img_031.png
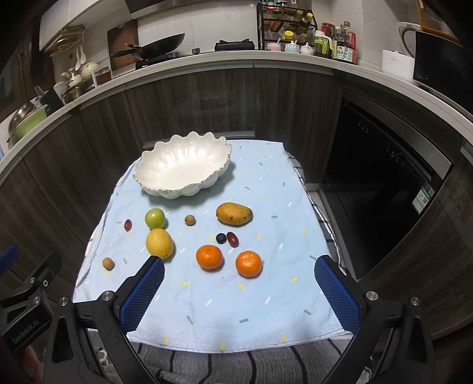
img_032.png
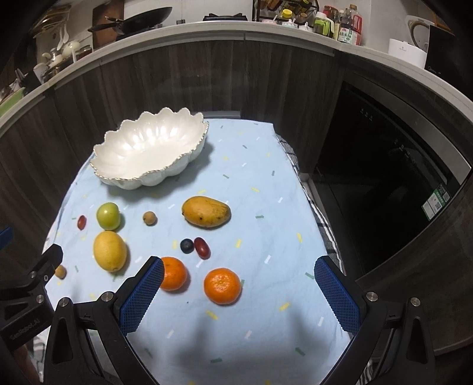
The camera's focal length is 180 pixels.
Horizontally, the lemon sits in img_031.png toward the left.
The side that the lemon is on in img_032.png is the left.
